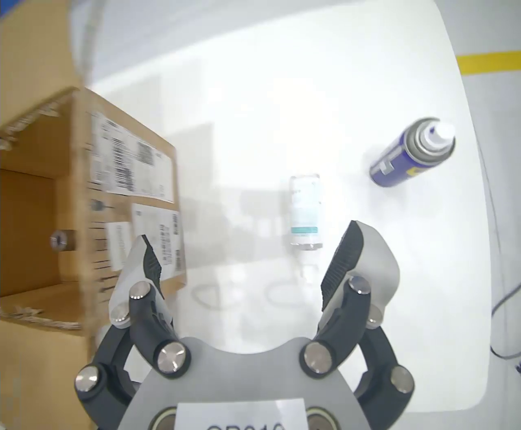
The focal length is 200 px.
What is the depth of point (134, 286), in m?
0.080
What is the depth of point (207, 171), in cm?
31.6
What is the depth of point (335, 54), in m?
0.278
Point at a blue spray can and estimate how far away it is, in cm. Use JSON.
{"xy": [412, 158], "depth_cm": 16.9}
